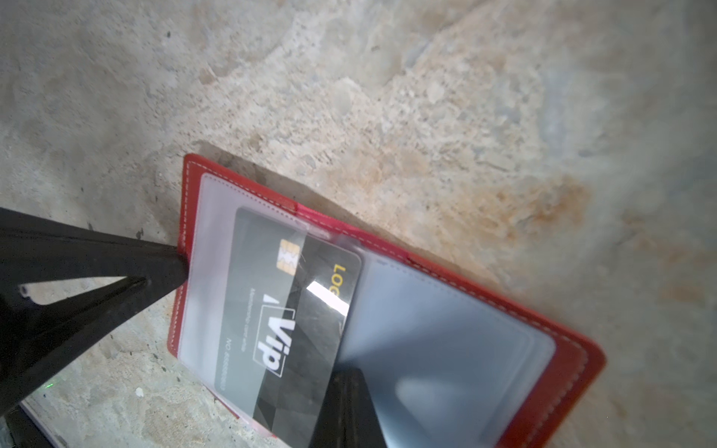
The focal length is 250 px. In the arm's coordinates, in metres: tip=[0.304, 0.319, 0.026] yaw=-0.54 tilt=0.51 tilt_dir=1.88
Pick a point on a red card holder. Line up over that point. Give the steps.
Red card holder: at (576, 364)
Where the gripper would land: (352, 369)
Error right in the image ≈ 0.071 m
Error up in the image ≈ 0.019 m
Image right, in the arm's axes = (cos(yaw), sin(yaw)) = (cos(-0.54), sin(-0.54)) = (0.858, -0.514)
Image up, in the arm's axes = (-sin(yaw), cos(yaw)) = (0.514, 0.858)
Move = error right × image right + error up × image up = 0.071 × (0.858, -0.514) + 0.019 × (0.514, 0.858) = (0.071, -0.020) m
Target = tip + move = (0.304, 0.319) + (0.071, -0.020) = (0.375, 0.299) m
Length of the move = √(0.071² + (-0.020)²) = 0.074 m
Lined up before moving (within 0.02 m)? 0.074 ≥ 0.02, so no
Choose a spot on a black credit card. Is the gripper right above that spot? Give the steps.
Black credit card: at (292, 276)
Where the gripper would land: (352, 369)
Error right in the image ≈ -0.023 m
Error up in the image ≈ 0.036 m
Image right, in the arm's axes = (cos(yaw), sin(yaw)) = (cos(-0.54), sin(-0.54)) = (0.858, -0.514)
Image up, in the arm's axes = (-sin(yaw), cos(yaw)) = (0.514, 0.858)
Move = error right × image right + error up × image up = -0.023 × (0.858, -0.514) + 0.036 × (0.514, 0.858) = (-0.001, 0.043) m
Target = tip + move = (0.304, 0.319) + (-0.001, 0.043) = (0.303, 0.362) m
Length of the move = √((-0.001)² + 0.043²) = 0.043 m
Lined up (within 0.02 m)? 0.043 ≥ 0.02, so no
